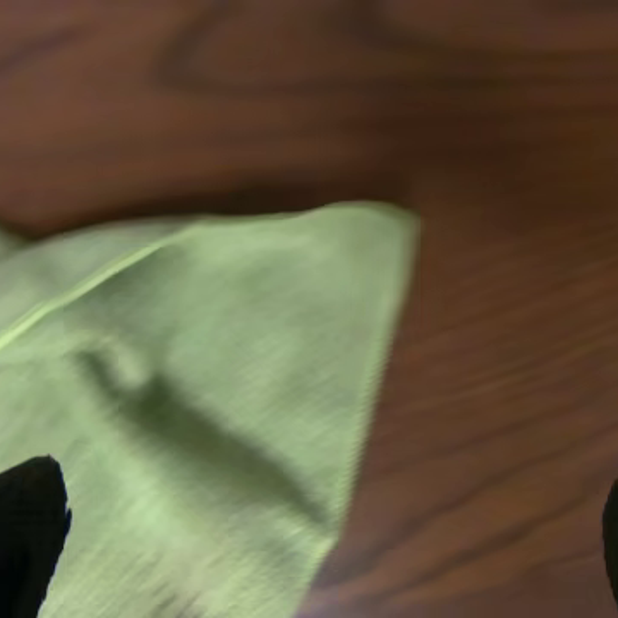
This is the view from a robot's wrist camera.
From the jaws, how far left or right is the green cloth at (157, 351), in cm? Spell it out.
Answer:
Left eight centimetres.
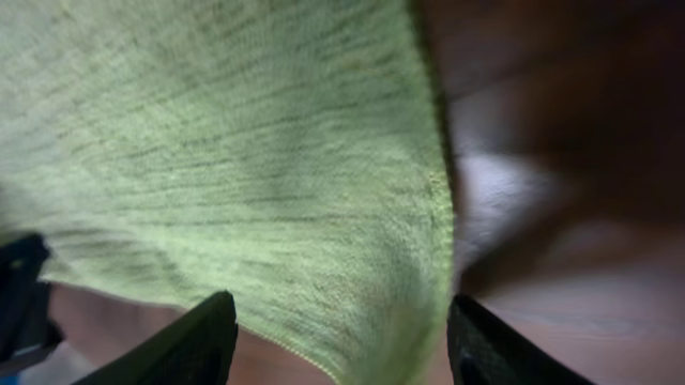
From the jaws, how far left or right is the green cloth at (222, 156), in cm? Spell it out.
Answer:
Left four centimetres.
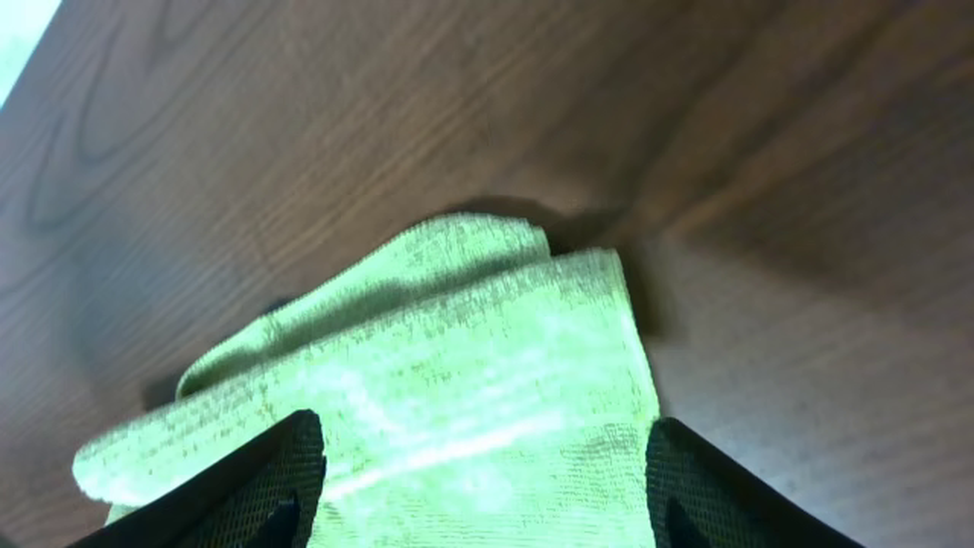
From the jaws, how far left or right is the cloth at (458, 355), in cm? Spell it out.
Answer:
Left one centimetre.
